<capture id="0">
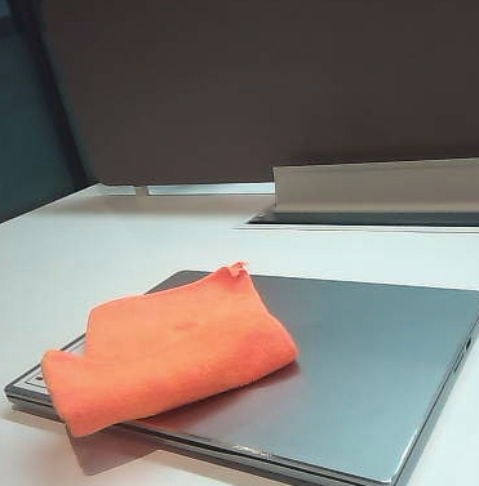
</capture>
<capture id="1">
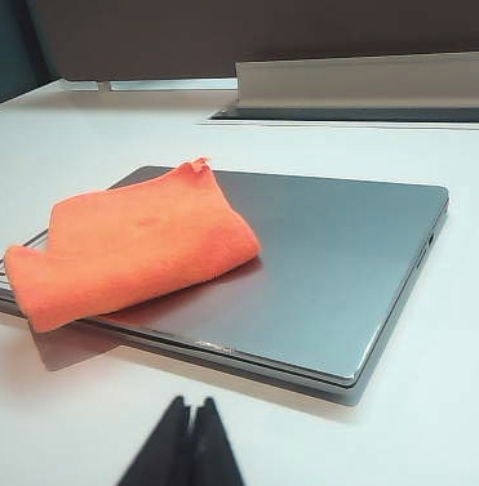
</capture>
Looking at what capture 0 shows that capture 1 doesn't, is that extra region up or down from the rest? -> up
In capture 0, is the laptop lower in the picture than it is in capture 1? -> yes
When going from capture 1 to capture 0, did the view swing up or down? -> up
